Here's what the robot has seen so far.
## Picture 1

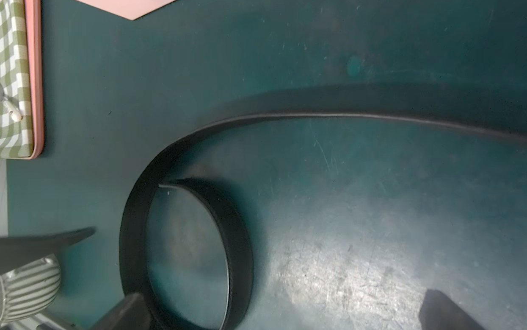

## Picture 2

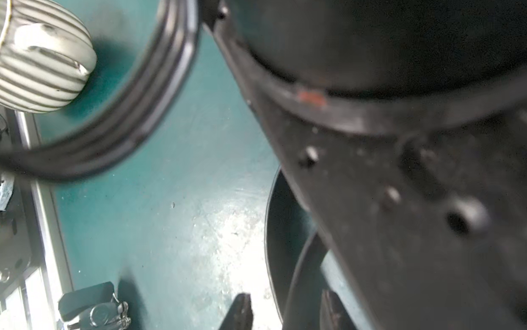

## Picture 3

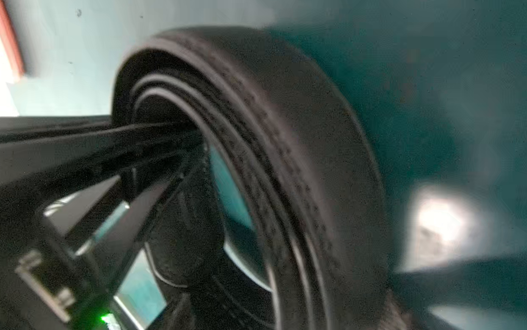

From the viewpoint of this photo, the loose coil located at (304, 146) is 68 mm away.
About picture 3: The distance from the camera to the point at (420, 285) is 91 mm.
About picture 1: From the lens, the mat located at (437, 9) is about 193 mm away.
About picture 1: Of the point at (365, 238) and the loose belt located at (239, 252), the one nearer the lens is the point at (365, 238).
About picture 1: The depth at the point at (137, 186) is 345 mm.
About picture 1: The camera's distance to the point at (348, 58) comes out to 228 mm.
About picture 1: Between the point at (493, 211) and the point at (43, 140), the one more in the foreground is the point at (493, 211).
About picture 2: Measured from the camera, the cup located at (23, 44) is 235 mm away.
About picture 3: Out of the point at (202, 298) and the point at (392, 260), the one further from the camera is the point at (202, 298).
